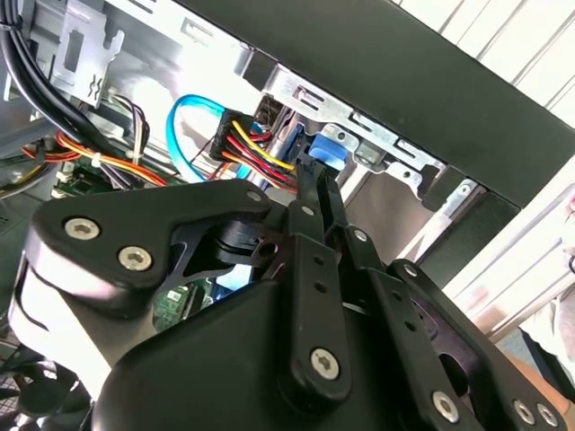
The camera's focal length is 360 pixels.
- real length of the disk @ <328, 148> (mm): 17
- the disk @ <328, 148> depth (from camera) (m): 0.156
